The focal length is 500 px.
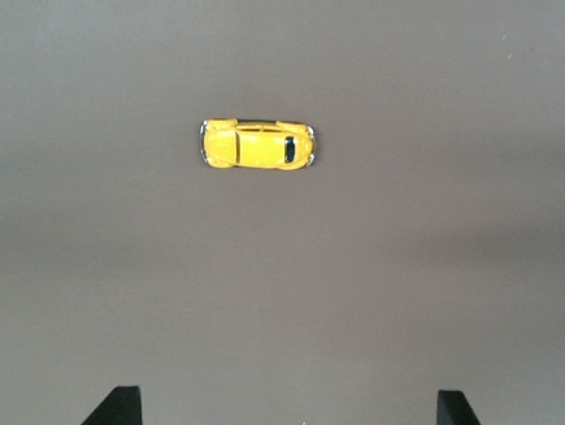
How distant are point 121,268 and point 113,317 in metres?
0.066

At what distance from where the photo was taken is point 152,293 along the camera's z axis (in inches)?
22.95

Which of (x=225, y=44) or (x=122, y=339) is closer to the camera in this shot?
(x=225, y=44)

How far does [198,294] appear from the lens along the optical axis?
0.576 m

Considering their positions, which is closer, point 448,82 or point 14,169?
point 448,82

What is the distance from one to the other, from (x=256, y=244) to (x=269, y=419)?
0.232 meters

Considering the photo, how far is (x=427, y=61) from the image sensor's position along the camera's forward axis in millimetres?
468

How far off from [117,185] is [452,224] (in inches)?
13.98

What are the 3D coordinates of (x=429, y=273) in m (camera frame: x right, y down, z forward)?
(0.160, 0.067, 0.536)

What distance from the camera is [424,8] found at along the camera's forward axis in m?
0.454

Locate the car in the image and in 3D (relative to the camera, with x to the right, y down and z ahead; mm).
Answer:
[256,146], at (-24, -62, 480)

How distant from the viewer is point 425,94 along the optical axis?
478mm

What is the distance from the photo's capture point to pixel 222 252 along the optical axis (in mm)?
557

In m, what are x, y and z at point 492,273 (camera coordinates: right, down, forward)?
(0.229, 0.066, 0.528)

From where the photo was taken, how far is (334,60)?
0.479 m

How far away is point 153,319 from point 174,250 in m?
0.093

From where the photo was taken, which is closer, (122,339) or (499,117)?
(499,117)

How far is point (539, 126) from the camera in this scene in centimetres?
47.4
